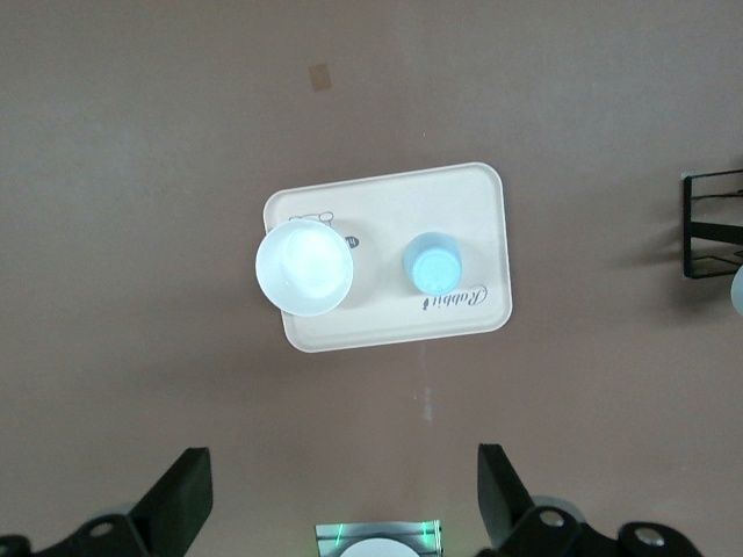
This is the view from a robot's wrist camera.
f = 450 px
Question: What translation vector, in mm, points from the camera to the light blue cup? Axes: x right, y down, z forward.
Answer: (65, -23, 503)

